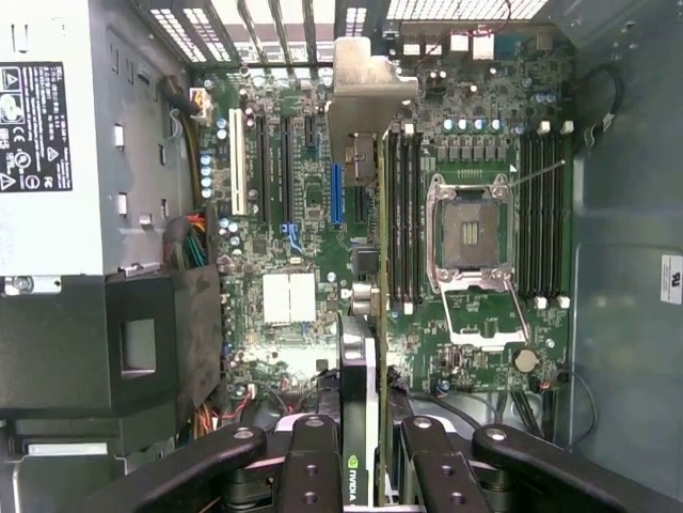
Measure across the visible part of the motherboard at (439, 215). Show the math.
Real size ≈ 30.3 cm
Opposite edges: (220, 226), (570, 210)
Size in pixels = √((570 - 220)² + (226 - 210)²) = 350 px
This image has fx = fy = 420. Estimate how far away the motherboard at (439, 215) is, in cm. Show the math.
Depth = focal length × real size / size in pixels = 420 × 30.3 / 350 = 36.4 cm
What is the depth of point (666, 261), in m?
0.268
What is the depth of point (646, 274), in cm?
28.5
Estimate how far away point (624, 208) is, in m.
0.306
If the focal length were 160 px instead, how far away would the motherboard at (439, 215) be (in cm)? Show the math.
Depth = focal length × real size / size in pixels = 160 × 30.3 / 350 = 13.9 cm
